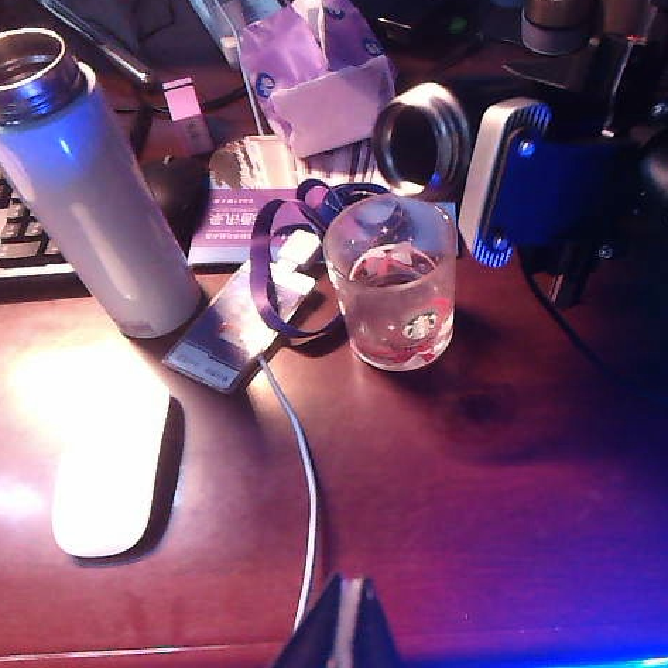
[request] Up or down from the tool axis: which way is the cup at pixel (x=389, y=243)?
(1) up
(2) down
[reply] (2) down
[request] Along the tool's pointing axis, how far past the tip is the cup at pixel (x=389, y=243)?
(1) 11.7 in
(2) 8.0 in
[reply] (1) 11.7 in
